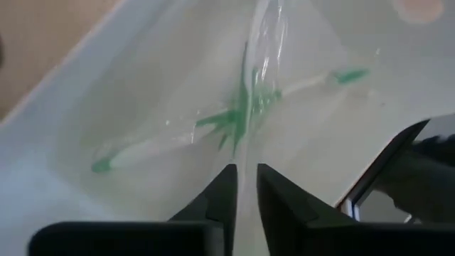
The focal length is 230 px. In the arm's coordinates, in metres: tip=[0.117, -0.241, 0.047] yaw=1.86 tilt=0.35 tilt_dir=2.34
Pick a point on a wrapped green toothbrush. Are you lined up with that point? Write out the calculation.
Wrapped green toothbrush: at (242, 121)
Spot straight below the gripper: (220, 143)
Gap right in the image ≈ 0.016 m
Gap up in the image ≈ 0.015 m
Image right, in the arm's axes = (cos(yaw), sin(yaw)) = (cos(1.86), sin(1.86)) = (-0.285, 0.958)
Image up, in the arm's axes = (-sin(yaw), cos(yaw)) = (-0.958, -0.285)
Move = gap right × image right + gap up × image up = 0.016 × (-0.285, 0.958) + 0.015 × (-0.958, -0.285) = (-0.019, 0.011) m
New position = tip + move = (0.117, -0.241) + (-0.019, 0.011) = (0.098, -0.230) m
Distance to move = √((-0.019)² + 0.011²) = 0.022 m
Lined up (within 0.02 m)? 0.022 ≥ 0.02, so no
